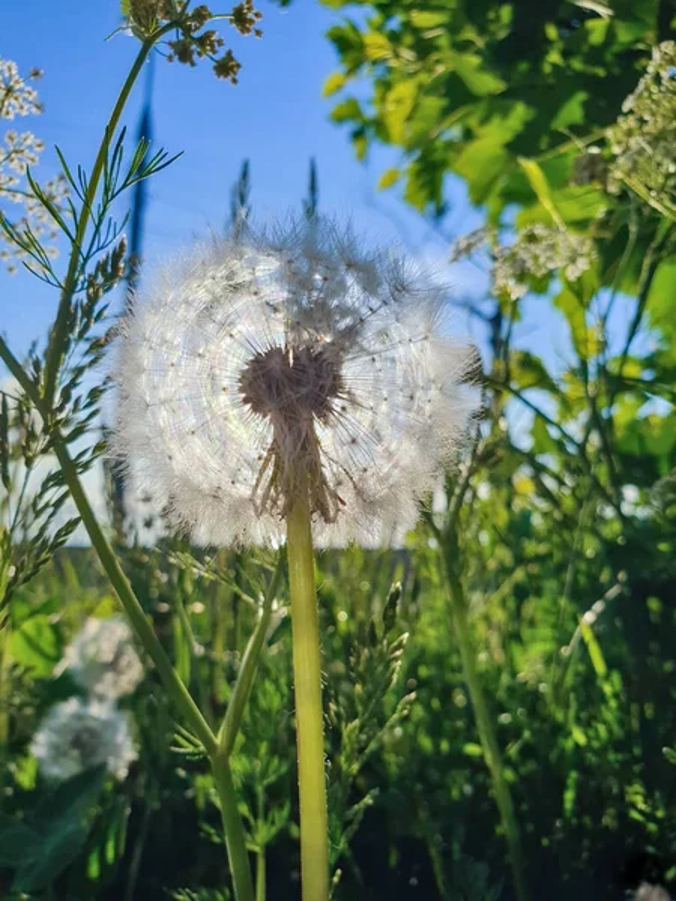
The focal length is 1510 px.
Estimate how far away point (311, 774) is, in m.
0.20
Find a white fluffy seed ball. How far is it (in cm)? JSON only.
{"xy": [290, 386], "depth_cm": 22.1}
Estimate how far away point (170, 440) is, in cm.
23.2
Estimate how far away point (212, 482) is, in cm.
23.1
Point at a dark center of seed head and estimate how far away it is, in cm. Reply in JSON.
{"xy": [292, 383], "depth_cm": 22.1}
